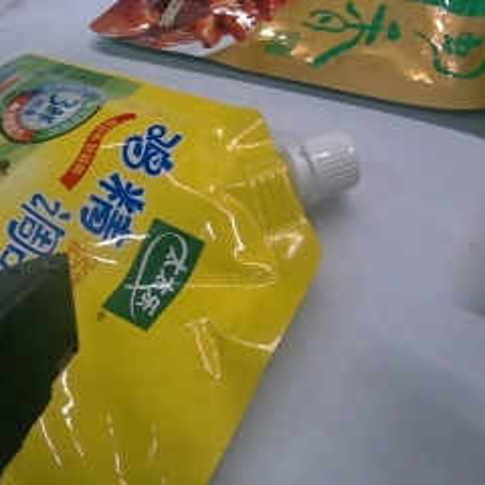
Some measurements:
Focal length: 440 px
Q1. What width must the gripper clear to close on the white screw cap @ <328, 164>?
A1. 0.9 in.

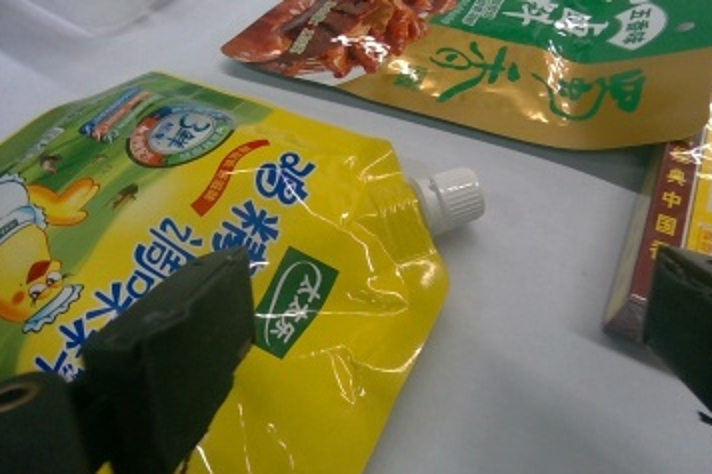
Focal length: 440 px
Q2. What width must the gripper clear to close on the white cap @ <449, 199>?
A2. 0.8 in.

